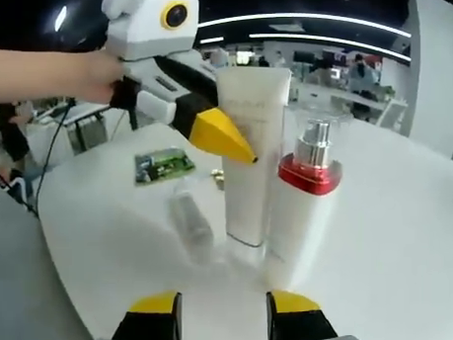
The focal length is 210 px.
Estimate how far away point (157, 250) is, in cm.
24.0
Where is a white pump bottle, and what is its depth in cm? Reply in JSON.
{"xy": [302, 211], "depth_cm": 12.4}
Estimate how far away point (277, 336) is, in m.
0.066
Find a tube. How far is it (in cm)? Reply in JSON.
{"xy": [248, 197], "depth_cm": 17.1}
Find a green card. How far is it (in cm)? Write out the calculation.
Pixel: (163, 166)
Endpoints: (135, 171), (188, 158)
Size in pixels = sqrt((188 - 135)^2 + (171 - 158)^2) = 55 px
True size: about 11.6 cm
Depth = focal length * true size / size in pixels = 210 * 11.6 / 55 = 44.3 cm
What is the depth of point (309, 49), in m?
4.058
